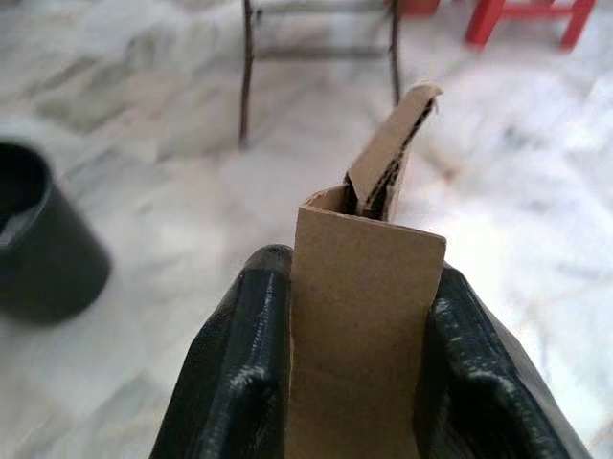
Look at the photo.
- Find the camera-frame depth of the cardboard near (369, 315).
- 73 millimeters.
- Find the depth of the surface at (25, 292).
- 747 millimeters.
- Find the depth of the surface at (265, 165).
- 993 millimeters.
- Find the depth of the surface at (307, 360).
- 79 millimeters.
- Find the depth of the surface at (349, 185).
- 89 millimeters.
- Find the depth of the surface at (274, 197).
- 933 millimeters.
